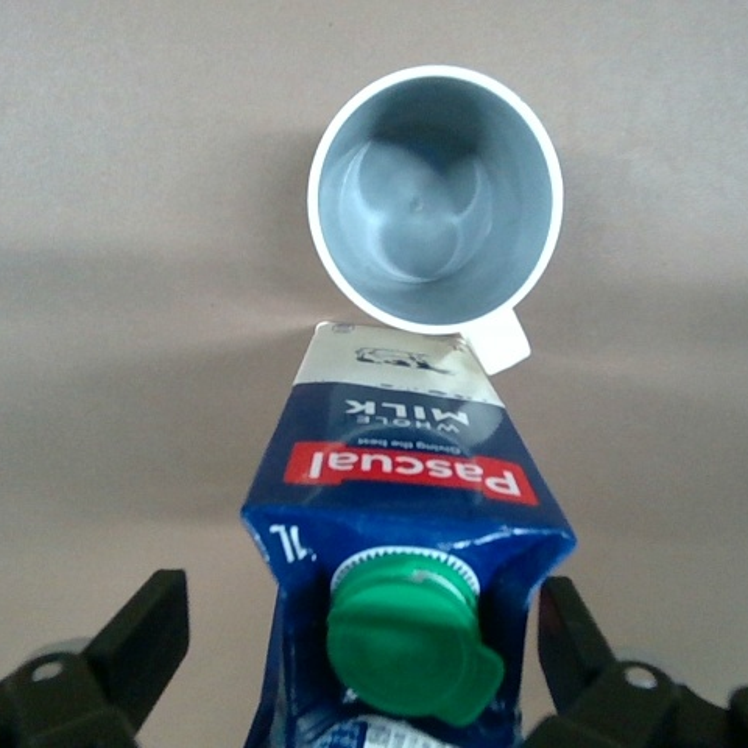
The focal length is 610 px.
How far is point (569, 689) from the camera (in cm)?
12.1
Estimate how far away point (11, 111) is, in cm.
26.3
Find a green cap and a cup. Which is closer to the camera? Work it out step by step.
Green cap: at (405, 647), depth ≈ 11.6 cm
Cup: at (437, 183), depth ≈ 27.5 cm
Compare the depths: 11.6 < 27.5
Answer: green cap
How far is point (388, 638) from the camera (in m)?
0.115
